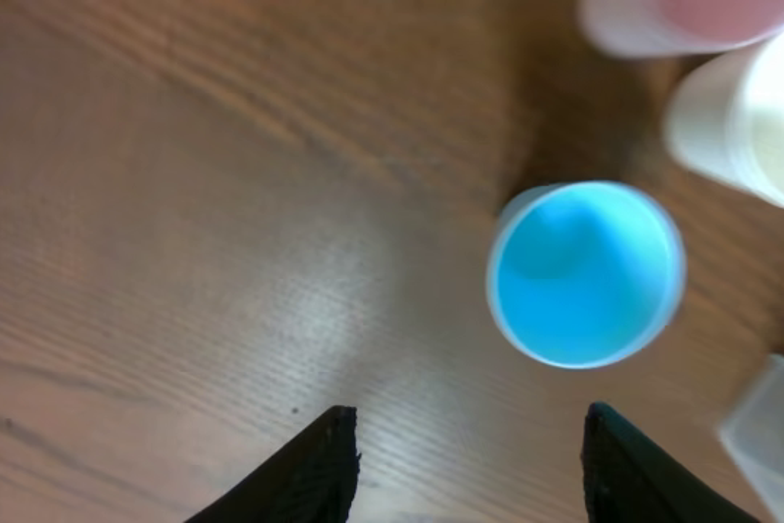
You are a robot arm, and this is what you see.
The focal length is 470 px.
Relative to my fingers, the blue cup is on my right.
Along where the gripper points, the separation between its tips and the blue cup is 6.4 inches.
